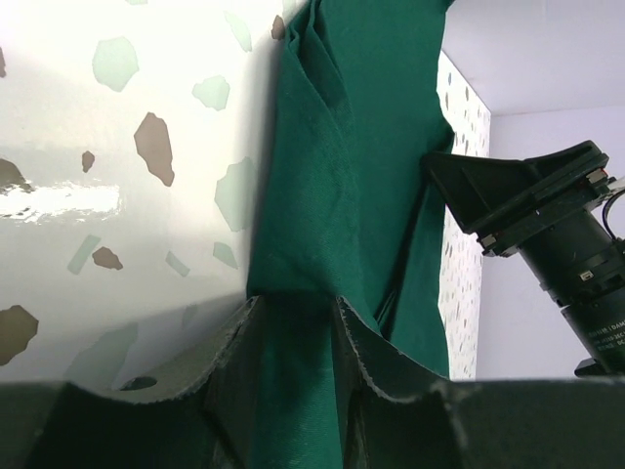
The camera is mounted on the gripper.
[INFO] lateral correction for the drape at pixel (352, 147): Right: 2.5 centimetres
[INFO] the drape at pixel (352, 147) offset from the gripper tips along pointing direction: 7.5 centimetres
